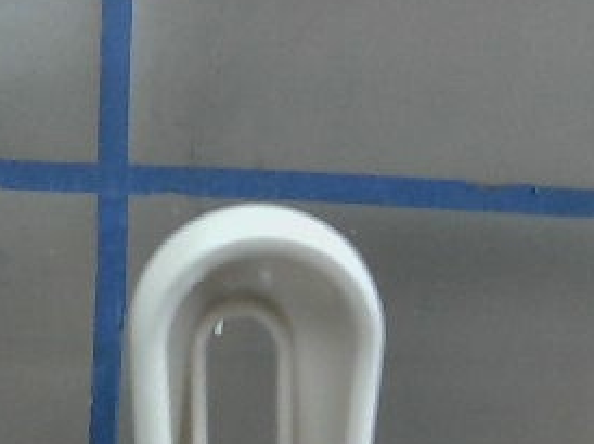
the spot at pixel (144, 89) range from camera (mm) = 333
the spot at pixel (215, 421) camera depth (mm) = 355
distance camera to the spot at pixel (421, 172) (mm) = 354
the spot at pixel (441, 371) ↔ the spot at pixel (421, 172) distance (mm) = 72
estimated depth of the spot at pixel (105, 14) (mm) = 327
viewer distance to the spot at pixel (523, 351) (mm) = 370
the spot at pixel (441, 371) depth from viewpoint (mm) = 366
